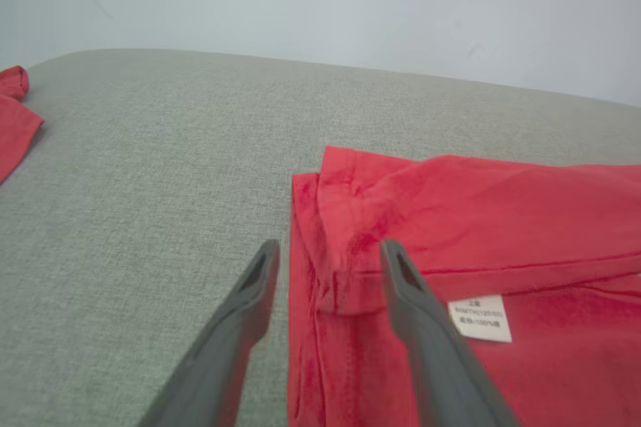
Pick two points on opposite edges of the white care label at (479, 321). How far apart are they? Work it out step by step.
True size ≈ 1.8 cm
Edge pixels: (475, 297), (482, 338)
Size in the image = sqrt((482 - 475)^2 + (338 - 297)^2) = 42 px
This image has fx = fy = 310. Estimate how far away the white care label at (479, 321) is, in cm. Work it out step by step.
Distance from the camera = focal length * true size / size in the image = 310 * 1.8 / 42 = 13.3 cm
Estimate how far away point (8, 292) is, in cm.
13.3
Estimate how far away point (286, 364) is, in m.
0.125
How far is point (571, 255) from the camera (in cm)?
14.8
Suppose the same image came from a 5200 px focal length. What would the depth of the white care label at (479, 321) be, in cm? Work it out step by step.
Distance from the camera = focal length * true size / size in the image = 5200 * 1.8 / 42 = 222.9 cm
